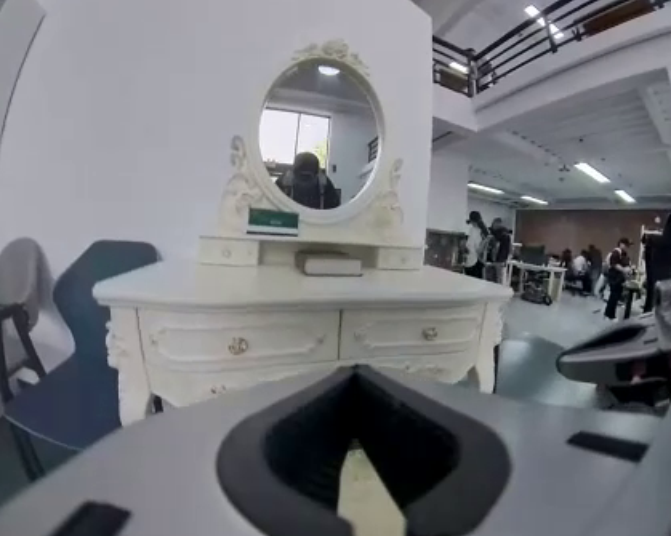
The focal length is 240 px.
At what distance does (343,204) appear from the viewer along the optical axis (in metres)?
0.843

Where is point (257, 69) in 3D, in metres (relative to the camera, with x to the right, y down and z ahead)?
(-0.281, -0.677, 0.664)

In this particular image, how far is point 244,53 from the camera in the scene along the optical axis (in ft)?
2.103

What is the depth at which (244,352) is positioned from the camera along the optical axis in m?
0.445

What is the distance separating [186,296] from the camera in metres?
0.394

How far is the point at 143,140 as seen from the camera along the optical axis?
0.636 meters

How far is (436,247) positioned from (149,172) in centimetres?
405.6

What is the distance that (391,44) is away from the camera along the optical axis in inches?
30.06

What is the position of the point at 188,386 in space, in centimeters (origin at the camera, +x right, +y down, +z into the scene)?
(-29.0, 23.4, 41.6)

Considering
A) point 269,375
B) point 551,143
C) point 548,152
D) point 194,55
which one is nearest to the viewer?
point 269,375

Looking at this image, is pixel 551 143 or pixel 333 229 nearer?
pixel 333 229

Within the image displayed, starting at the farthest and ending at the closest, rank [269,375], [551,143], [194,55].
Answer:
[551,143] → [194,55] → [269,375]

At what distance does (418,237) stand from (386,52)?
798 mm

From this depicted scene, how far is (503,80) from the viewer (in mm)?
1985

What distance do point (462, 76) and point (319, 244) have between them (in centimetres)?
366.9

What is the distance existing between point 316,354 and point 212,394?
0.743ft

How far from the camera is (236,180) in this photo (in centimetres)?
73.1

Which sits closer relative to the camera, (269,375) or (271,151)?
(269,375)

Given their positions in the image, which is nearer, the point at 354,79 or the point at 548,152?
the point at 354,79

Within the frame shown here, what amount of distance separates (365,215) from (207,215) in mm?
546

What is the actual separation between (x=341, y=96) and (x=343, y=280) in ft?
2.250

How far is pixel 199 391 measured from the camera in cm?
42.3

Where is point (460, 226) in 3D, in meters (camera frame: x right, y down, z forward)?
(2.303, -0.757, 4.078)
